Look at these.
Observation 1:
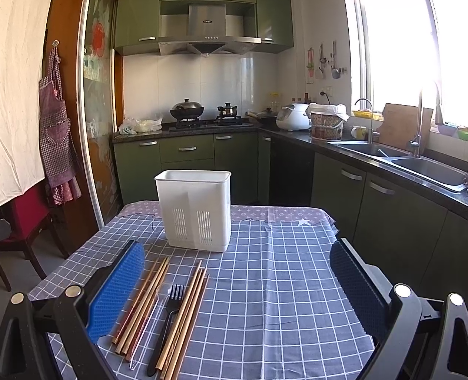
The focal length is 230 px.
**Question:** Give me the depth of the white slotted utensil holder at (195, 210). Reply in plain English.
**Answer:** 0.43 meters from the camera.

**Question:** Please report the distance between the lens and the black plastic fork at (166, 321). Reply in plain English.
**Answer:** 0.29 meters, roughly.

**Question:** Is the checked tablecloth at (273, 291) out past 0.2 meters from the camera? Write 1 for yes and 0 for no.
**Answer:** 1

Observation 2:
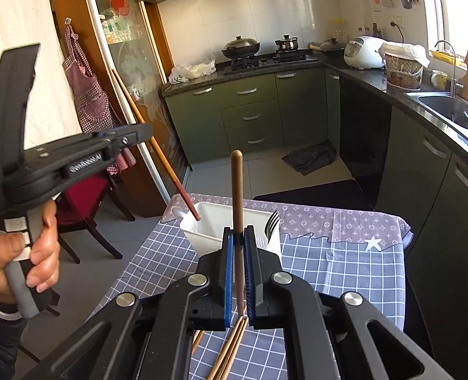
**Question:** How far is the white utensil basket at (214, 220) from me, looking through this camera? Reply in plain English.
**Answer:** 0.38 meters from the camera.

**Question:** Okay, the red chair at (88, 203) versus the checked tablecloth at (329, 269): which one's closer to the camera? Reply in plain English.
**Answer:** The checked tablecloth, I think.

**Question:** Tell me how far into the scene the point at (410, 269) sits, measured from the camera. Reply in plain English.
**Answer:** It's about 0.80 meters away.

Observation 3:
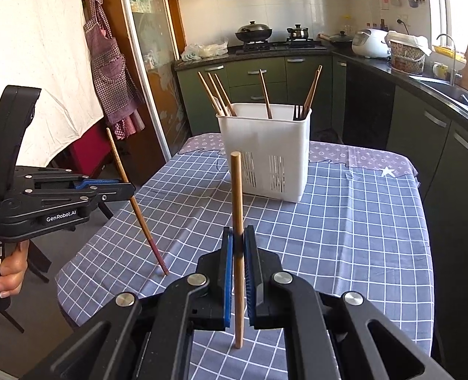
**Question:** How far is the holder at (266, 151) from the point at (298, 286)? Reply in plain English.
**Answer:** Roughly 0.29 meters in a straight line.

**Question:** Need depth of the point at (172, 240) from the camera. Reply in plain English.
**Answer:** The camera is 0.37 meters from the point at (172, 240).

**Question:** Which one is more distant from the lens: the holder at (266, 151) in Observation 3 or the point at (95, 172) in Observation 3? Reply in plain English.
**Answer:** The point at (95, 172) in Observation 3 is further away.

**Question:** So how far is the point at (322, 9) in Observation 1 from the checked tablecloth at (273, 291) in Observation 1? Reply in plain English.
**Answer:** 2.24 meters or so.

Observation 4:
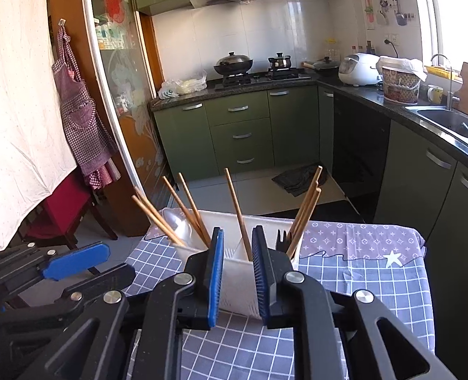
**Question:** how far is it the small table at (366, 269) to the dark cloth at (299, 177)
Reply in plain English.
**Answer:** roughly 1.58 meters

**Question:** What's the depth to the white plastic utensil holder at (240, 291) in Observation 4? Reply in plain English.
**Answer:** That's 0.26 meters.

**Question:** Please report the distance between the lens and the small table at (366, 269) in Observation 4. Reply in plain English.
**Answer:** 0.33 meters.

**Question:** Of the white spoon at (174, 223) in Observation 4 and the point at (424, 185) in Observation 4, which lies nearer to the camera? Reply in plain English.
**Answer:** Pretty sure it's the white spoon at (174, 223) in Observation 4.

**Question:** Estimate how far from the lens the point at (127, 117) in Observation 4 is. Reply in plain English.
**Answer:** That's 1.24 meters.

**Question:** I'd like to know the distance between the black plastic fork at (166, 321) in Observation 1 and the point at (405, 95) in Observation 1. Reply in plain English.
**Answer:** I'd say 1.70 meters.

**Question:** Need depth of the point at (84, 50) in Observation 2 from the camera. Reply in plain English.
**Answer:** Approximately 0.91 meters.

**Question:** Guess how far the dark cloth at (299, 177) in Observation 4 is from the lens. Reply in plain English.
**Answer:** About 1.86 meters from the camera.

